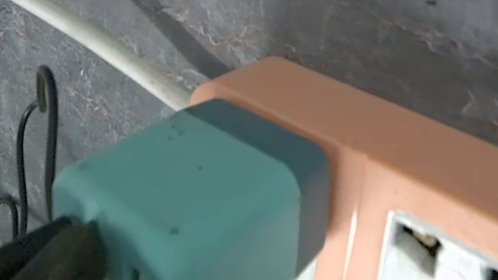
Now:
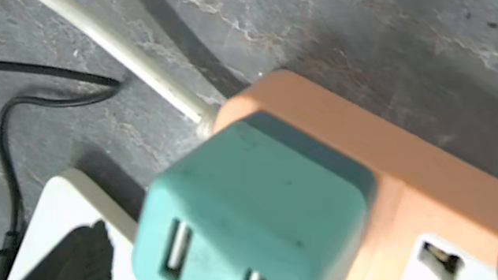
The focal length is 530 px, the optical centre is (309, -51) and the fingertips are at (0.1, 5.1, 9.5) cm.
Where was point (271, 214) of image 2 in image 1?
[159, 203]
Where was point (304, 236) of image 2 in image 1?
[183, 223]
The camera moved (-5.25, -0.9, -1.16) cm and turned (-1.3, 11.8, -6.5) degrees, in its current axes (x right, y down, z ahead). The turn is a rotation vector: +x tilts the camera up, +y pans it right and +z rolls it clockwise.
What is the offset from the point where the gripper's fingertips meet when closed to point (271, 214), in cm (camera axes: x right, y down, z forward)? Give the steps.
Same point in image 1: (159, 203)
Lens distortion: small
Without the rotation = (159, 203) rotated by (1.3, -11.8, 6.5) degrees = (4, 184)
Shift in x = 4 − 271 = -267 px
Pixels from centre = 4 − 309 = -305 px
Depth = (focal length × move right − pixels from centre × move ahead) ÷ shift = (530 × (-5.25) − (-305) × (-1.16)) ÷ (-267) = (-2782.5 − 353.8) ÷ (-267) = -3136.3 ÷ (-267) = 11.7 cm
Right of the camera ≈ -0.8 cm
Down from the camera ≈ 5.5 cm
From the fingertips = (right, down, depth) − fingertips = (-0.8, 5.5, 11.7) − (0.1, 5.1, 9.5) = (-0.9, 0.4, 2.2) cm
Would closing now pinch that exact spot? no
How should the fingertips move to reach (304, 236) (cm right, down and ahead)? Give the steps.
Same point in image 1: (183, 223)
Lens distortion: small
Without the rotation = (183, 223) rotated by (1.3, -11.8, 6.5) degrees = (30, 206)
Shift in x = 30 − 304 = -274 px
Pixels from centre = 30 − 309 = -279 px
Depth = (focal length × move right − pixels from centre × move ahead) ÷ shift = (530 × (-5.25) − (-279) × (-1.16)) ÷ (-274) = (-2782.5 − 323.64) ÷ (-274) = -3106.14 ÷ (-274) = 11.3 cm
Right of the camera ≈ -0.1 cm
Down from the camera ≈ 5.7 cm
From the fingertips = (right, down, depth) − fingertips = (-0.1, 5.7, 11.3) − (0.1, 5.1, 9.5) = (-0.2, 0.6, 1.8) cm
Would closing now pinch that exact spot? maybe
